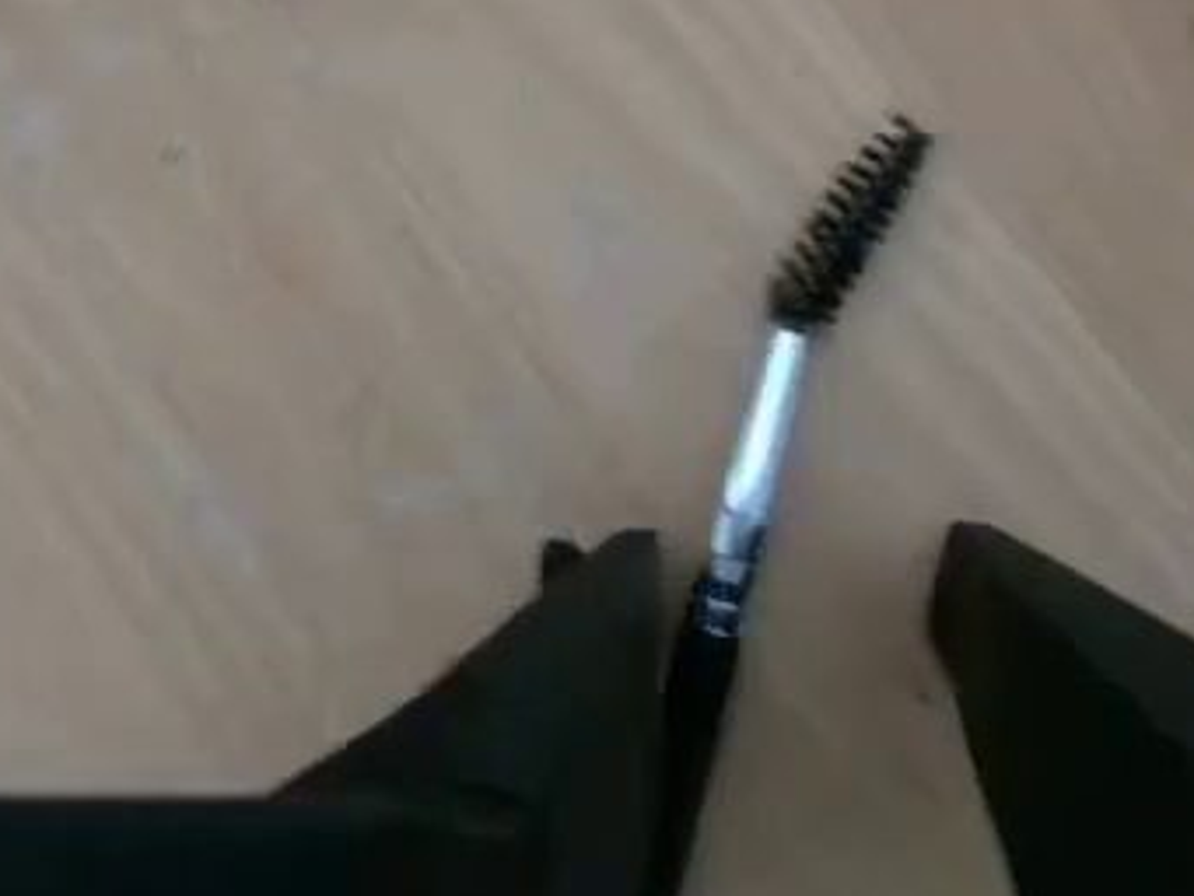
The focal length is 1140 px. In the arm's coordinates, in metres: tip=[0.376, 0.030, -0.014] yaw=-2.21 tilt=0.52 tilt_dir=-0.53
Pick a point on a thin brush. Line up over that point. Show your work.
Thin brush: pixel (768, 390)
Spot straight below the gripper: (799, 569)
Error right in the picture: about -0.003 m
Error up in the picture: about 0.016 m
Picture right, in the arm's axes = (cos(yaw), sin(yaw)) = (cos(-2.21), sin(-2.21)) = (-0.597, -0.803)
Picture up, in the arm's axes = (-sin(yaw), cos(yaw)) = (0.803, -0.597)
Move = error right * picture right + error up * picture up = -0.003 * (-0.597, -0.803) + 0.016 * (0.803, -0.597) = (0.015, -0.007) m
Goal = tip + move = (0.376, 0.030) + (0.015, -0.007) = (0.391, 0.023) m
Distance to move = sqrt(0.015^2 + (-0.007)^2) = 0.017 m
Already lined up (within 0.02 m)? 0.017 < 0.02, so yes
